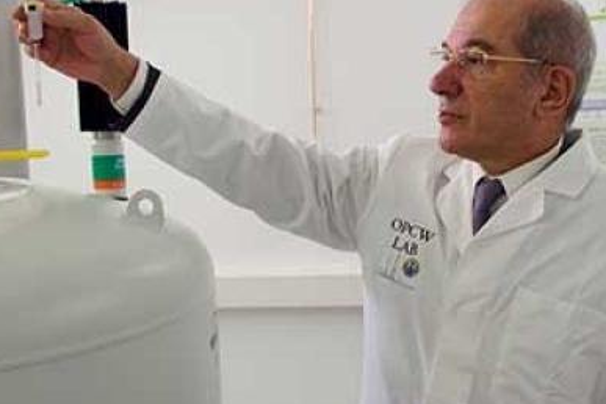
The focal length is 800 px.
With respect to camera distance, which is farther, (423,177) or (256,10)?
(256,10)

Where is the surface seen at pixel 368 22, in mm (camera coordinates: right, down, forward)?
(165, -449, 2012)

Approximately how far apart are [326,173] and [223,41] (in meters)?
0.87

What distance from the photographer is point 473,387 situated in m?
1.10

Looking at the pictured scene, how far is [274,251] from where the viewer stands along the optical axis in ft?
6.91

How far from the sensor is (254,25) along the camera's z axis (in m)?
2.05

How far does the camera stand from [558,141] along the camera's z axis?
1.21 metres

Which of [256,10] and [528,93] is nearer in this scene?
[528,93]

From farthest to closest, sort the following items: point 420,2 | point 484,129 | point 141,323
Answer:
point 420,2 → point 484,129 → point 141,323

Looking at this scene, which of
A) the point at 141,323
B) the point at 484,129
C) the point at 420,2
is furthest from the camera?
the point at 420,2

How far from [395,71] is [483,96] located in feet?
2.97

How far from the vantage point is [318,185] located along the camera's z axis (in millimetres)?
1300

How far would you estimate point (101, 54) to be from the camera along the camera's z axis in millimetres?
952

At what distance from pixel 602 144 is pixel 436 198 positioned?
2.95 feet

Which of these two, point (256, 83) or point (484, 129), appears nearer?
point (484, 129)

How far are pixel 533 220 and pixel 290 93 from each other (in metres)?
1.03

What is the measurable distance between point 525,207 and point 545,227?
0.04 meters

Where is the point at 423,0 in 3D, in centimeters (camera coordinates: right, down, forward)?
(30, -50, 199)

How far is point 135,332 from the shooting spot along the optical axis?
68 cm

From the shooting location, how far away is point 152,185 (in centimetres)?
215

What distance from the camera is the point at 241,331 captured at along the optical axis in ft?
6.89

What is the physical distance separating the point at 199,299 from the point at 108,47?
13.5 inches

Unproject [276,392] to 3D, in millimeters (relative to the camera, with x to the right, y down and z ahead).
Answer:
(-71, 506, 2111)
